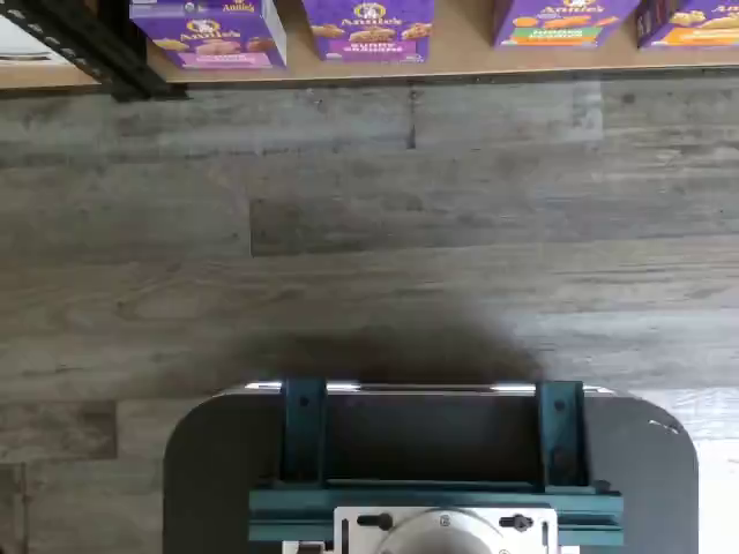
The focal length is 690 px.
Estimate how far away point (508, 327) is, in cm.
97.8
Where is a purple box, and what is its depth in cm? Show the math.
Location: (352, 31)
Opposite edges: (312, 31), (431, 31)
Apparent span = 431 - 312 = 119 px
Real span ~ 13.7 cm
Depth = focal length * real span / apparent span = 690 * 13.7 / 119 = 79.4 cm
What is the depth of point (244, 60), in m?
0.87
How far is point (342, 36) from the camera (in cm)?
82.0
